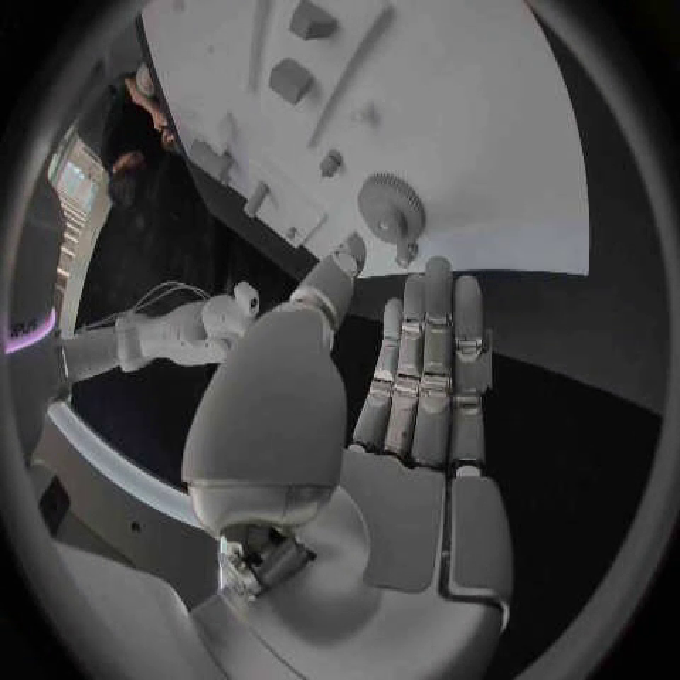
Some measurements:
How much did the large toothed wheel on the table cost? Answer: The photo can't show what it cost, so I can't tell.
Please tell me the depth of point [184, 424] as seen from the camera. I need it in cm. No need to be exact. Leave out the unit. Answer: 108
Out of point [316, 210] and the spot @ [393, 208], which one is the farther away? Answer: point [316, 210]
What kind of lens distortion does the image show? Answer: Fisheye, with curved, dark edges.
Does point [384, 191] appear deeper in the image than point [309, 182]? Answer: no
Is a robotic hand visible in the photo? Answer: Yes, it is.
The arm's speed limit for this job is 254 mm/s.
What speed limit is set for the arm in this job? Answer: The arm's speed limit is 254 mm/s.
